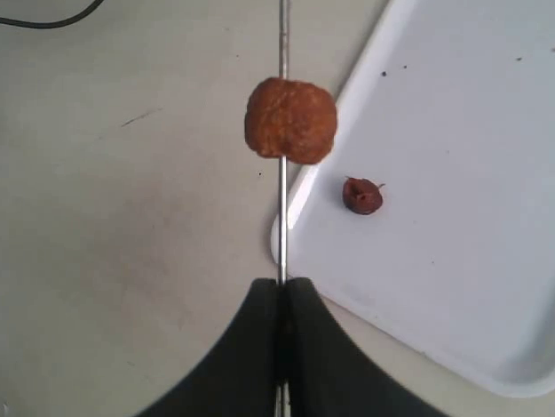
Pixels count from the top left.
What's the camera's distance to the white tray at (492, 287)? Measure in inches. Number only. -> 9.7
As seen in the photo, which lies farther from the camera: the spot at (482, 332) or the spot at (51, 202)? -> spot at (51, 202)
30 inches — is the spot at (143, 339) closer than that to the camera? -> yes
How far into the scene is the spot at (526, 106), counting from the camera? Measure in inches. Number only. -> 10.5
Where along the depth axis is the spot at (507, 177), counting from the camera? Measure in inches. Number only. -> 10.2
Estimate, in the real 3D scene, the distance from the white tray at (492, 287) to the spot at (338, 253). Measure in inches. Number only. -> 3.7
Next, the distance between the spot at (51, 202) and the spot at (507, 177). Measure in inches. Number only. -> 18.9
